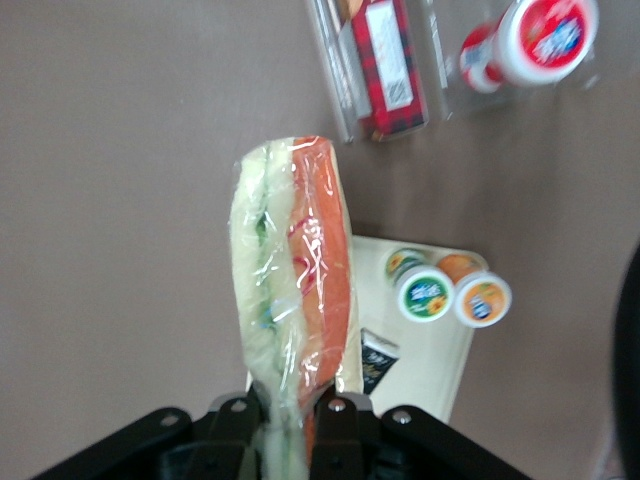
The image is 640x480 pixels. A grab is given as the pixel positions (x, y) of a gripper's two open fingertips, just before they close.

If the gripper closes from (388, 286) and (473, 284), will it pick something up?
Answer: No

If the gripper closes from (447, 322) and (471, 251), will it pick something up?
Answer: Yes

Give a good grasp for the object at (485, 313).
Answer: [[438, 321], [440, 242]]

